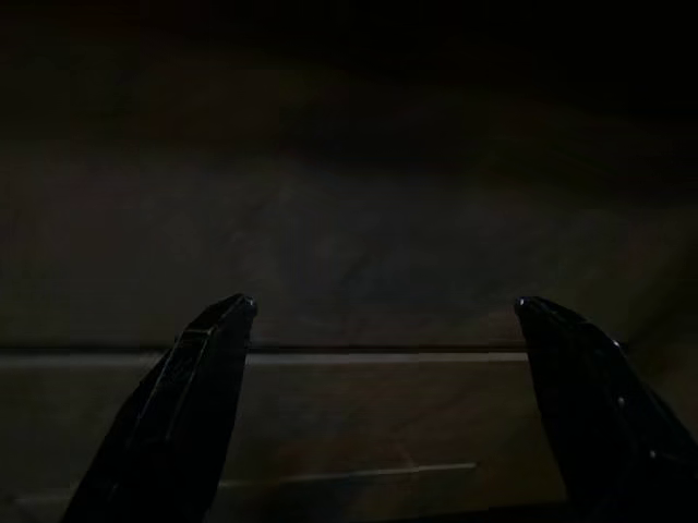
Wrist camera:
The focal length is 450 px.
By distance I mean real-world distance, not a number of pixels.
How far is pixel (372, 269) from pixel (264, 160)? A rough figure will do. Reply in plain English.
The Euclidean distance from pixel (372, 269) to pixel (264, 160) measures 7 cm.
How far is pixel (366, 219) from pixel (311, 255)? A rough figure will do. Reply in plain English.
The Euclidean distance from pixel (366, 219) to pixel (311, 255) measures 3 cm.
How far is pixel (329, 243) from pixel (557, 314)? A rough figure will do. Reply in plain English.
The Euclidean distance from pixel (329, 243) to pixel (557, 314) measures 11 cm.
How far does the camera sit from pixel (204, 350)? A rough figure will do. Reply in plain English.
From the viewpoint of this photo, pixel (204, 350) is 8 cm away.
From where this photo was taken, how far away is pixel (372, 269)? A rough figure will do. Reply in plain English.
Pixel (372, 269) appears at a camera distance of 21 cm.
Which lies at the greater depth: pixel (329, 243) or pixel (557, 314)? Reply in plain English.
Ranking pixel (329, 243) and pixel (557, 314) by depth, the farther comes out as pixel (329, 243).
